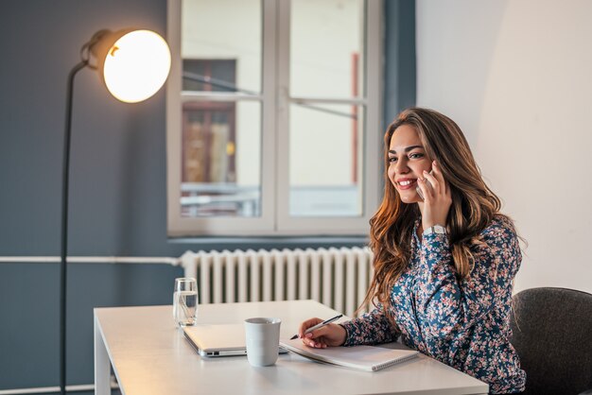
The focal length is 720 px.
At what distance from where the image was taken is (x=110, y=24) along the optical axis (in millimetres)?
3160

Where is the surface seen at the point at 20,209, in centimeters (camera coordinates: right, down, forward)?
(-118, 5, 308)

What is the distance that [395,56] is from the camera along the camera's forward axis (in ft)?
11.3

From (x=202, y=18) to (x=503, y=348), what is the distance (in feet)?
7.79

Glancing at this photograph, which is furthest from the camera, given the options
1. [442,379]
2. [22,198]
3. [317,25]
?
[317,25]

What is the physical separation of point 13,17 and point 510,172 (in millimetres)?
2153

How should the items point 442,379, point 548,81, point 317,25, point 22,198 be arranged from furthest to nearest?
point 317,25
point 22,198
point 548,81
point 442,379

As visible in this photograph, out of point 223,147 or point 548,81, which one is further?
point 223,147

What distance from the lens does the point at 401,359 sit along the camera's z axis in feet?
5.01

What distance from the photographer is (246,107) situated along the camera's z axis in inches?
139

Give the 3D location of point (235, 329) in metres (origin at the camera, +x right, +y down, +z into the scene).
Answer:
(-0.15, 0.33, 1.77)

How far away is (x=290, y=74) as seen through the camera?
140 inches

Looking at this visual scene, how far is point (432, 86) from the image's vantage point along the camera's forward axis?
10.8ft

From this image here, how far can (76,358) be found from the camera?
124 inches

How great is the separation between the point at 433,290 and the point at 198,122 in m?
2.16

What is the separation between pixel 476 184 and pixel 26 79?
6.96 ft

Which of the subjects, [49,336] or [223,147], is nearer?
[49,336]

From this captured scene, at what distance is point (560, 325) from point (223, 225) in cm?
195

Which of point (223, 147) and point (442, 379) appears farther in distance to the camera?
point (223, 147)

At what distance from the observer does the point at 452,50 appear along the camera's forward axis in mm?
3098

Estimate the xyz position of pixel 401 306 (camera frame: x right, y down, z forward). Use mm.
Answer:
(265, 275, 1799)

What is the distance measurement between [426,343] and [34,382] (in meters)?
2.07

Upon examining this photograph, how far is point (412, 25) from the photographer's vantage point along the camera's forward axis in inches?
136
